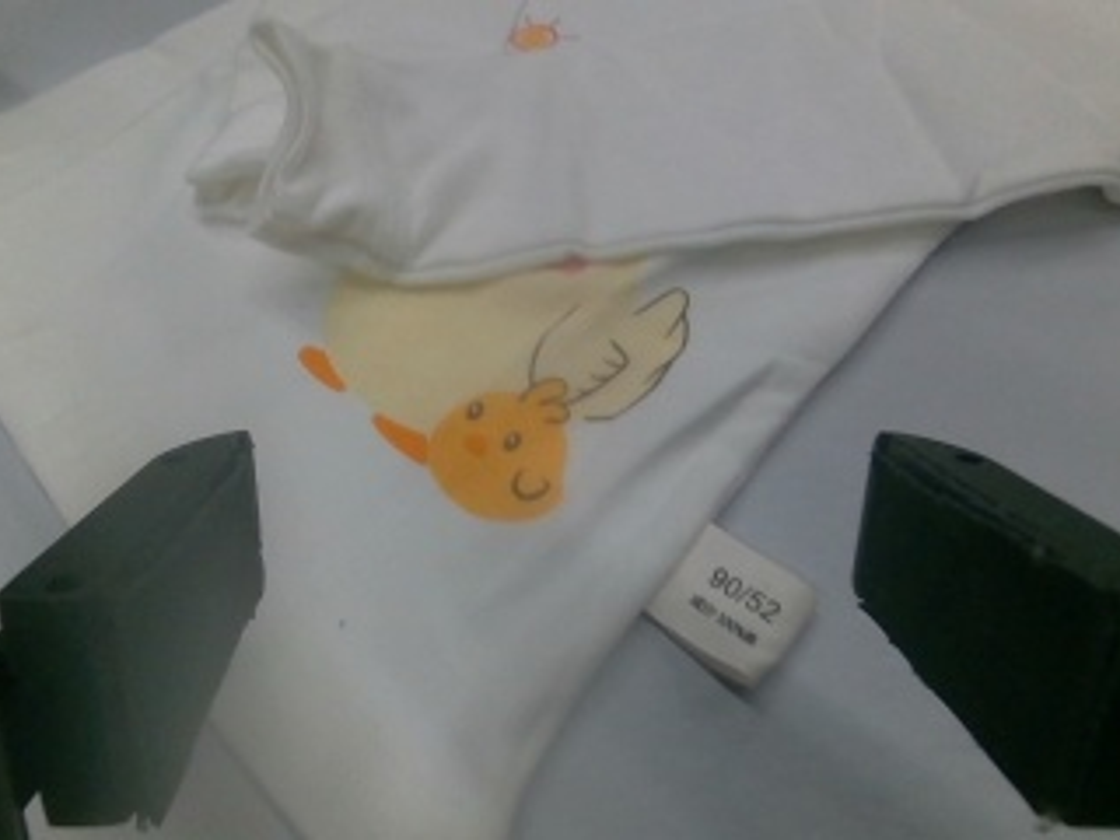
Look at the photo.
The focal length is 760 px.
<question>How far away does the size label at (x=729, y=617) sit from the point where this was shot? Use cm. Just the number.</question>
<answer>13.5</answer>
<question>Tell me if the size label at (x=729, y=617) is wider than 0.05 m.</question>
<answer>No</answer>
